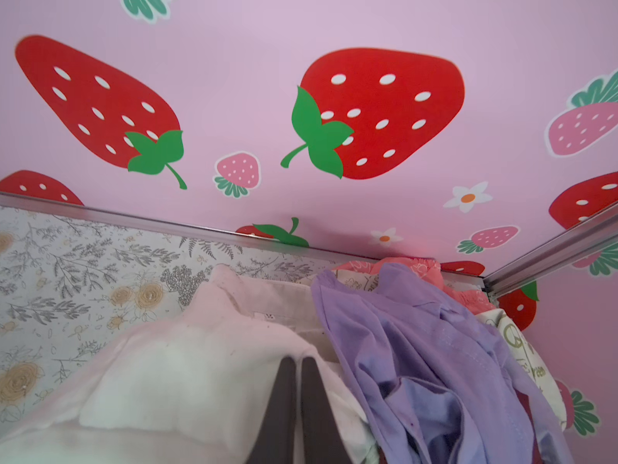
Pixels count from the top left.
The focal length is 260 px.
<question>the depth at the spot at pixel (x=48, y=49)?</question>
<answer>Maybe 26.5 cm.</answer>
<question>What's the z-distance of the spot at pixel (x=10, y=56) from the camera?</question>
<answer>Its depth is about 27.2 cm.</answer>
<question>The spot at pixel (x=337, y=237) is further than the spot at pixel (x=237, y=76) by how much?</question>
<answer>Depth difference is 22.9 cm.</answer>
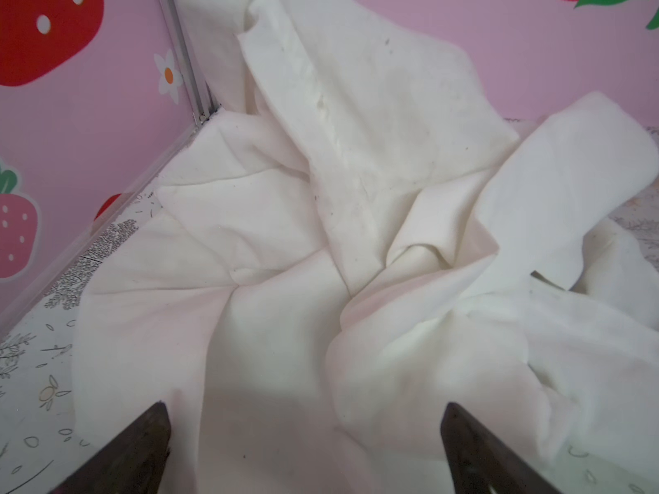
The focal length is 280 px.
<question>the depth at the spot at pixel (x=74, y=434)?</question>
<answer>Maybe 13.2 cm.</answer>
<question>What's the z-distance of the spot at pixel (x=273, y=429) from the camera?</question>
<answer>Its depth is about 13.6 cm.</answer>
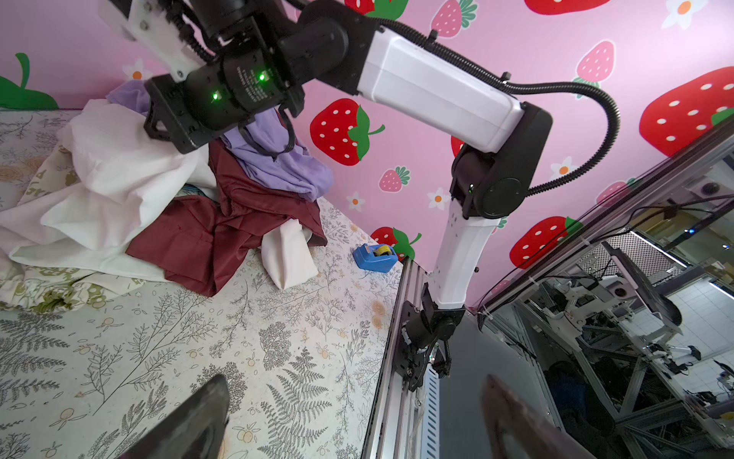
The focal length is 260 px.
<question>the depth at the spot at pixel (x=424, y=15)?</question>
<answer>Maybe 56.8 cm.</answer>
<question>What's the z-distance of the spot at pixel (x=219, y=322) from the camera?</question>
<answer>Its depth is about 36.0 cm.</answer>
